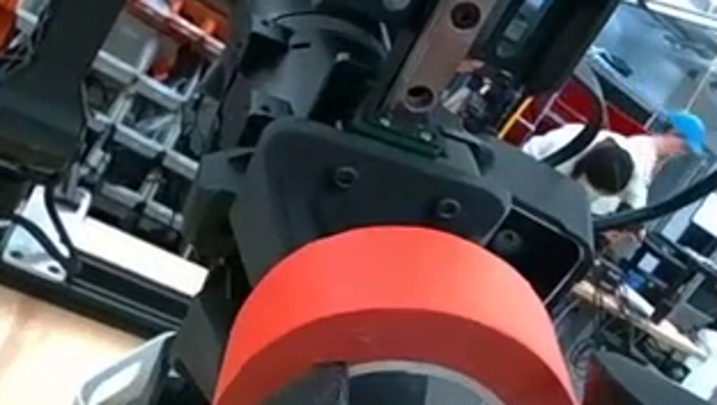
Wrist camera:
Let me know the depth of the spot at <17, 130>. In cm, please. 54.8 cm
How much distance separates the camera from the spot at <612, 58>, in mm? 5044 mm
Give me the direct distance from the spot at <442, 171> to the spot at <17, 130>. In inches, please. 18.4 in
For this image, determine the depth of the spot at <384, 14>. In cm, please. 16.5 cm
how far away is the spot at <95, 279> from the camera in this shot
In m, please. 0.654 m
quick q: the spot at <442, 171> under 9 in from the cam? Yes
